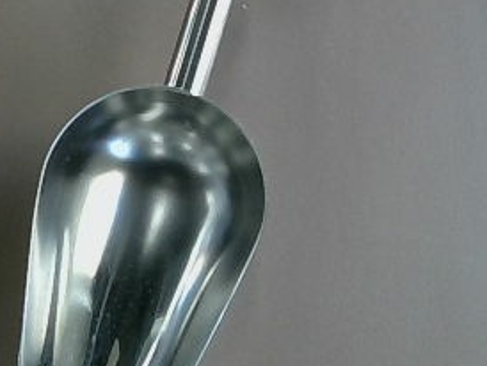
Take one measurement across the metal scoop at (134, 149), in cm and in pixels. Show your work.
Real span ≈ 8.7 cm
Edges: (62, 131), (262, 181)
Span in the image = sqrt((262 - 62)^2 + (181 - 131)^2) = 206 px
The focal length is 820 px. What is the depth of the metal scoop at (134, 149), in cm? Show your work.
Distance = focal length * real span / span in the image = 820 * 8.7 / 206 = 34.6 cm
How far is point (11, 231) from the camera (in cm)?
38.3
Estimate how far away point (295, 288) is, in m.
0.38
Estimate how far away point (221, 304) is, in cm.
34.6
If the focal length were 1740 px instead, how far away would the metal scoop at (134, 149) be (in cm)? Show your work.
Distance = focal length * real span / span in the image = 1740 * 8.7 / 206 = 73.5 cm
